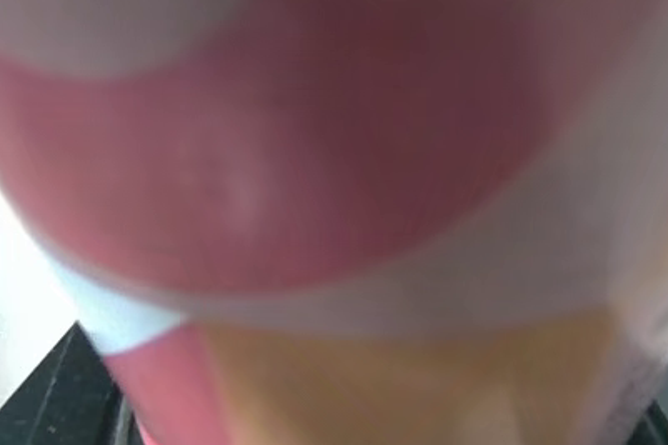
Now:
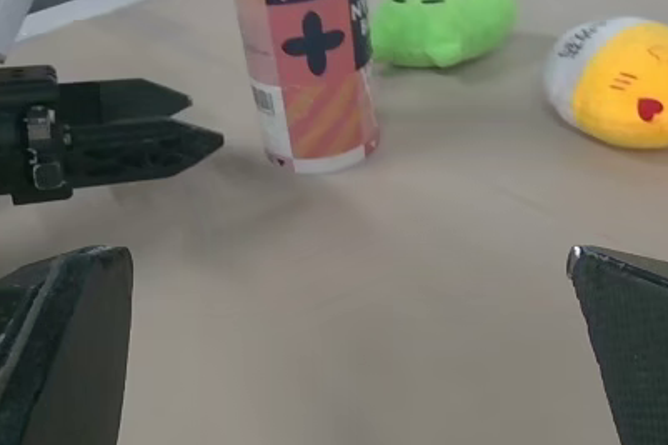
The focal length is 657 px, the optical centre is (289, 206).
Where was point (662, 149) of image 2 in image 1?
out of view
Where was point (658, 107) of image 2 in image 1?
out of view
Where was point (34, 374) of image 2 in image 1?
on the gripper
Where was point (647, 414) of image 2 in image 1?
on the gripper
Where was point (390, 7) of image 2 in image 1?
out of view
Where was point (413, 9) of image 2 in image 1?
out of view
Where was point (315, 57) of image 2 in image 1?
out of view
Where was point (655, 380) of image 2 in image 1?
on the gripper
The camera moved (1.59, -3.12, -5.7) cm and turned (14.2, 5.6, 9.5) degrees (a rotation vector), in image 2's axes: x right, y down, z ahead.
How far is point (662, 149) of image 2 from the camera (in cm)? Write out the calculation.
Match in image 1: out of view, so can't triangulate
Depth: about 30.3 cm
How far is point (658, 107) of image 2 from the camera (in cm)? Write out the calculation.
Match in image 1: out of view, so can't triangulate
Depth: about 29.0 cm
